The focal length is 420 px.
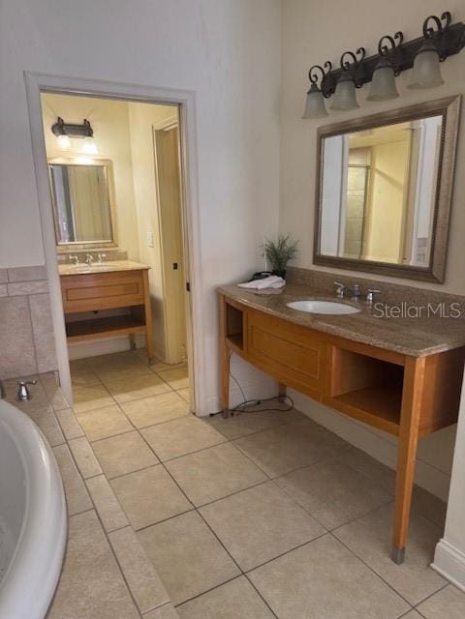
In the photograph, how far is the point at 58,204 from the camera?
3689 mm

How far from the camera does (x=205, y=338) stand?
2.73m

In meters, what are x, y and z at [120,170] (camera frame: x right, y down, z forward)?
(-1.03, -1.28, 3.85)

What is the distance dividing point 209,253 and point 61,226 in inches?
71.9

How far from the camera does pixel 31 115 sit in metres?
1.98

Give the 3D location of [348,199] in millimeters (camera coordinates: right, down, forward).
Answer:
(621, -590, 2240)

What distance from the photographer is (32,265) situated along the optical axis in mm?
2105

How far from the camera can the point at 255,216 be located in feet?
8.89

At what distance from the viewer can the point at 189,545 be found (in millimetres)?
1728

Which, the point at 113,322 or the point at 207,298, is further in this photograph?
the point at 113,322

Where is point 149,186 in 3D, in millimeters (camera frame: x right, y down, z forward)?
(-705, -1052, 3557)

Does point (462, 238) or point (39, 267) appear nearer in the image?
point (462, 238)

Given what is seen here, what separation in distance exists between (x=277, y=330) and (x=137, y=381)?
5.76 feet

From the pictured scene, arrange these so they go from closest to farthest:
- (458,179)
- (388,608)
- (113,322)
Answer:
1. (388,608)
2. (458,179)
3. (113,322)

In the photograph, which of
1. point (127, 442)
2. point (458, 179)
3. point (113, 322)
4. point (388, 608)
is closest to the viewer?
point (388, 608)

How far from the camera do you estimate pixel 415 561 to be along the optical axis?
1630 mm

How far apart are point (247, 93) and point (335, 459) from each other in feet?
7.22

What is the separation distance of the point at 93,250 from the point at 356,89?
2.65 meters

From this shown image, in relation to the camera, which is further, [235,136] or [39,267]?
[235,136]

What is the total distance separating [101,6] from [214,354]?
200 cm

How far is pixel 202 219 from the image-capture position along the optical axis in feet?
8.29

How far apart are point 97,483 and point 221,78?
222 cm

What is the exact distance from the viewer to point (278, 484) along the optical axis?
2105mm
